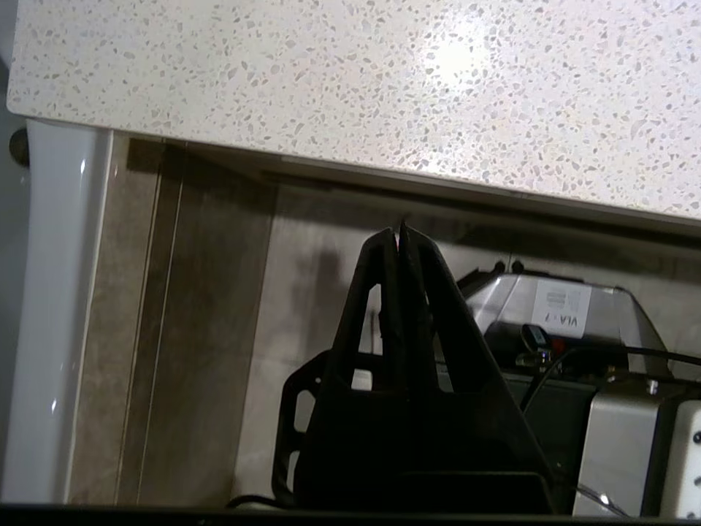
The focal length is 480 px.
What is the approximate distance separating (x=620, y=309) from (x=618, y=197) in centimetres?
65.8

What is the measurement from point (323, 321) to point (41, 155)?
0.706 metres

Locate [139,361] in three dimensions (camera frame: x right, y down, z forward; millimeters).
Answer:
(-267, 125, 606)

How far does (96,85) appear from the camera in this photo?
30.4 centimetres

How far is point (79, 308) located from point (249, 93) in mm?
397

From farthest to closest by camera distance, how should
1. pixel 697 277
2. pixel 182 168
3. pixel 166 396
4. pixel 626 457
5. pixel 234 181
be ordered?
pixel 697 277 > pixel 234 181 > pixel 166 396 > pixel 182 168 > pixel 626 457

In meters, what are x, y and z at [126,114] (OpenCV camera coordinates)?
(-0.141, -0.094, 0.304)

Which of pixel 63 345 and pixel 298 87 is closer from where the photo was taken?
pixel 298 87

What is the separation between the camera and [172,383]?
2.371 feet

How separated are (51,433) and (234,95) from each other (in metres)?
0.484

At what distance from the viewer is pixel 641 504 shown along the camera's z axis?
362 millimetres

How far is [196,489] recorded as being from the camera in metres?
0.923

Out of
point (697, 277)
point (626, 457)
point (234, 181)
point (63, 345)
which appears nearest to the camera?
point (626, 457)

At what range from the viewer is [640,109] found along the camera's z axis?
27.9 centimetres

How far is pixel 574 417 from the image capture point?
1.194 feet

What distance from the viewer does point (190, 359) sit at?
0.772m

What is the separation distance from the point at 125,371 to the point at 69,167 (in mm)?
249

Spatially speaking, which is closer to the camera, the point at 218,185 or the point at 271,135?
the point at 271,135

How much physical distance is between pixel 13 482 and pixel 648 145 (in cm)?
74.0

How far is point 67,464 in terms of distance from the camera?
0.583 meters

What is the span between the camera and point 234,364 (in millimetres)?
1032

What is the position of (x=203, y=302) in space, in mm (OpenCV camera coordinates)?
(-240, 64, 781)
